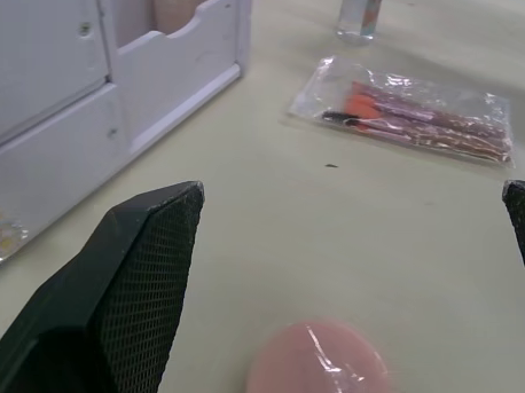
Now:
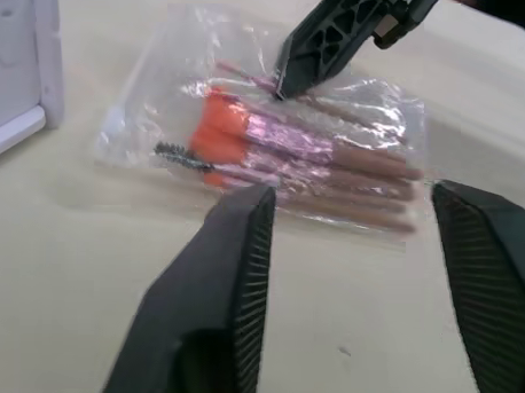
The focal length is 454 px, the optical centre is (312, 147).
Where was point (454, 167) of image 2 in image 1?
[522, 104]
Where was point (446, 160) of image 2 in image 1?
[515, 99]
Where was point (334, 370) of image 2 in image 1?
[425, 211]
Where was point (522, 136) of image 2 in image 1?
out of view
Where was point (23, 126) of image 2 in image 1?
[230, 75]
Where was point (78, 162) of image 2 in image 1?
[261, 97]
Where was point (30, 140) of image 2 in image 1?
[231, 85]
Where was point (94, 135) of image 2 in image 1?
[267, 82]
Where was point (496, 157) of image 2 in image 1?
out of view
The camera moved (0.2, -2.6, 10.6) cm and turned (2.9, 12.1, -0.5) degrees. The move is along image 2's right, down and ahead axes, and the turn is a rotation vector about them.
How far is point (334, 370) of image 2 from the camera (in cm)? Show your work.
In image 1: (425, 211)
Lens distortion: small
Without the rotation = (425, 211) rotated by (-2.9, -12.1, 0.5) degrees = (327, 233)
Disparity in y = 233 − 370 = -137 px
Pixels from centre = 233 − 147 = 86 px
Depth = (focal length × move down − pixels from centre × move ahead) ÷ disparity = (454 × (-2.6) − 86 × 10.6) ÷ (-137) = (-1180.4 − 911.6) ÷ (-137) = -2092 ÷ (-137) = 15.3 cm
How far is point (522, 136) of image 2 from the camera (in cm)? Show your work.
In image 1: out of view, so can't triangulate
Depth ≈ 33.2 cm
